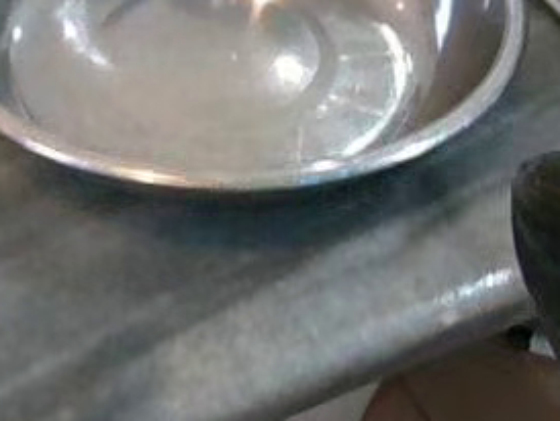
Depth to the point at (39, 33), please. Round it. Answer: I'd estimate 23 cm.
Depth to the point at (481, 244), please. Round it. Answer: I'd estimate 21 cm.
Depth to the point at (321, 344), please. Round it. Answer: I'd estimate 18 cm.
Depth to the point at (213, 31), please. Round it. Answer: I'd estimate 24 cm.
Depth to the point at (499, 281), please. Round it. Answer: I'd estimate 20 cm.
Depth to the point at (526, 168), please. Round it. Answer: I'd estimate 11 cm.
